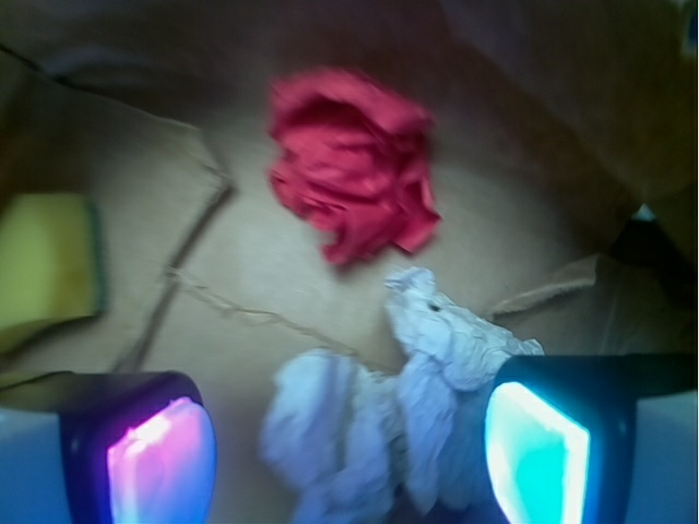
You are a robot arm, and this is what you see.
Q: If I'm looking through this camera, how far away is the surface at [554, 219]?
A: The distance between the lens and the surface at [554, 219] is 4.9 inches.
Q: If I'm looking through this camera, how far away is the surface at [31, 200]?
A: The distance between the lens and the surface at [31, 200] is 4.5 inches.
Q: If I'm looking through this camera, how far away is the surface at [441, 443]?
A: The distance between the lens and the surface at [441, 443] is 3.3 inches.
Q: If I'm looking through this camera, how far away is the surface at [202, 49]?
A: The distance between the lens and the surface at [202, 49] is 5.0 inches.
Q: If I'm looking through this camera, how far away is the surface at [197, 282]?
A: The distance between the lens and the surface at [197, 282] is 5.2 inches.
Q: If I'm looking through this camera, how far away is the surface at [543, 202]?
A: The distance between the lens and the surface at [543, 202] is 5.0 inches.
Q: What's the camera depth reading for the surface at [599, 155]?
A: Relative to the camera, the surface at [599, 155] sits at a depth of 3.2 inches.
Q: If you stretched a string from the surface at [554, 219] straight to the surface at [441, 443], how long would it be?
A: The surface at [441, 443] lies at a distance from the surface at [554, 219] of about 3.6 inches.
